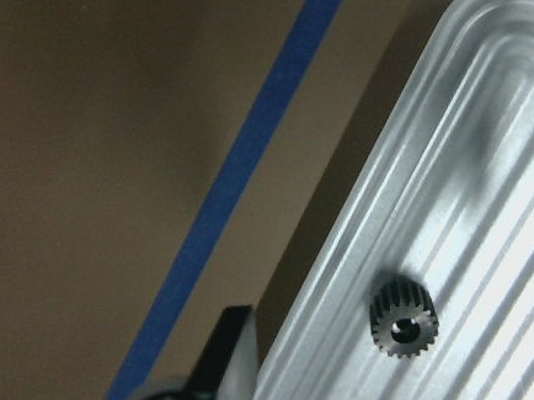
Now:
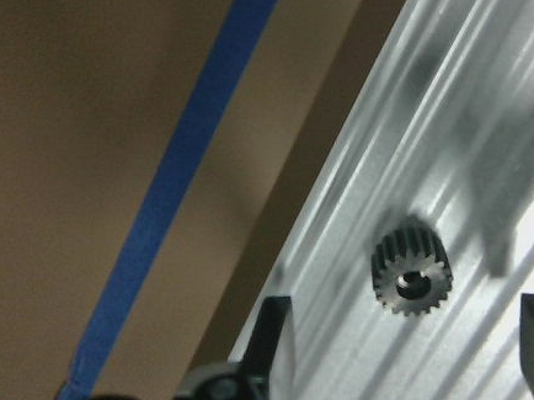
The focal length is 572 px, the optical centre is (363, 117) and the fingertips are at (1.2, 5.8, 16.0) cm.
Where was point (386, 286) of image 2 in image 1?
[383, 331]
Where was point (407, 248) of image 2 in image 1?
[400, 298]
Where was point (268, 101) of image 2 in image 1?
[285, 176]
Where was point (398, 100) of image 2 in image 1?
[392, 174]
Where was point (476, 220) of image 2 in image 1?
[457, 275]
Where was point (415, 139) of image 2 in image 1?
[406, 207]
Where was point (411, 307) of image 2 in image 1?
[403, 350]
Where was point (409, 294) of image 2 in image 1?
[401, 338]
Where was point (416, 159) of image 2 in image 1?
[407, 223]
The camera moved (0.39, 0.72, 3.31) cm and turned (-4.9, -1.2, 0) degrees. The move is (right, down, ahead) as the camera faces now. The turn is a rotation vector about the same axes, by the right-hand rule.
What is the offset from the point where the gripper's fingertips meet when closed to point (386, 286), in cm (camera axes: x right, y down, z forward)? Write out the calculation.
Match in image 1: (383, 331)
Lens distortion: small
With the camera's turn undone = (383, 331) rotated by (4.9, 1.2, 0) degrees = (394, 277)
Shift in y = 277 - 286 = -9 px, too small to triangulate
Depth ~ 15.5 cm
Right of the camera = (x - centre x) * depth / focal length = (386 - 363) * 15.5 / 572 = 0.6 cm
Down from the camera = (y - centre y) * depth / focal length = (286 - 117) * 15.5 / 572 = 4.6 cm
From the fingertips = (right, down, depth) - fingertips = (0.6, 4.6, 15.5) - (1.2, 5.8, 16.0) = (-0.6, -1.2, -0.5) cm
Between the fingers? maybe
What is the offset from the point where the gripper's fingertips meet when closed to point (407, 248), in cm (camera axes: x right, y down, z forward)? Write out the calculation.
Match in image 1: (400, 298)
Lens distortion: small
With the camera's turn undone = (400, 298) rotated by (4.9, 1.2, 0) degrees = (411, 246)
Shift in x = 411 - 407 = 4 px, too small to triangulate
Depth ~ 15.5 cm
Right of the camera = (x - centre x) * depth / focal length = (407 - 363) * 15.5 / 572 = 1.2 cm
Down from the camera = (y - centre y) * depth / focal length = (248 - 117) * 15.5 / 572 = 3.5 cm
From the fingertips = (right, down, depth) - fingertips = (1.2, 3.5, 15.5) - (1.2, 5.8, 16.0) = (0.0, -2.3, -0.5) cm
Between the fingers? no
